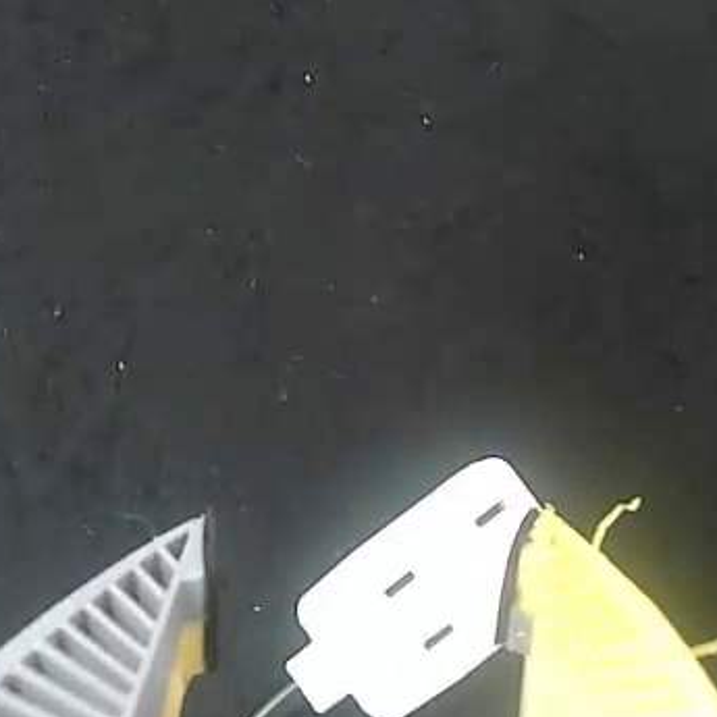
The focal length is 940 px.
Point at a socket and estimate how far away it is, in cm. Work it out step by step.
Pixel: (410, 595)
Edge pixels: (374, 537), (473, 667)
Apparent size = sqrt((473 - 374)**2 + (667 - 537)**2) = 163 px
Actual size ~ 3.1 cm
Distance from the camera = focal length * actual size / apparent size = 940 * 3.1 / 163 = 17.9 cm
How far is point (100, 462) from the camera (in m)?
0.194
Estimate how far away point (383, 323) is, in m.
0.210
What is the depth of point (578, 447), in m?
0.208
